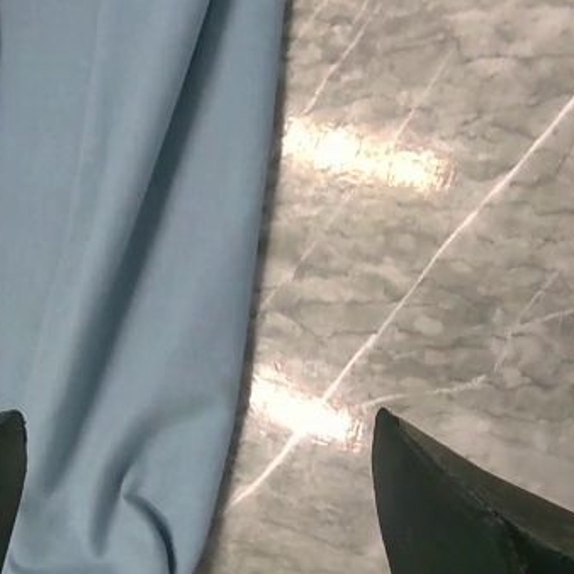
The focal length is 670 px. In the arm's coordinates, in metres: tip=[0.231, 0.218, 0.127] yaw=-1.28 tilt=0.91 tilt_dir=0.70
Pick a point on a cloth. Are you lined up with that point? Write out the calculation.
Cloth: at (48, 112)
Spot straight below the gripper: (348, 378)
Gap right in the image ≈ -0.137 m
Gap up in the image ≈ 0.114 m
Image right, in the arm's axes = (cos(yaw), sin(yaw)) = (cos(-1.28), sin(-1.28)) = (0.287, -0.958)
Image up, in the arm's axes = (-sin(yaw), cos(yaw)) = (0.958, 0.287)
Move = gap right × image right + gap up × image up = -0.137 × (0.287, -0.958) + 0.114 × (0.958, 0.287) = (0.070, 0.164) m
Goal = tip + move = (0.231, 0.218) + (0.070, 0.164) = (0.301, 0.382) m
Length of the move = √(0.070² + 0.164²) = 0.178 m
Lined up (within 0.02 m)? 0.178 ≥ 0.02, so no
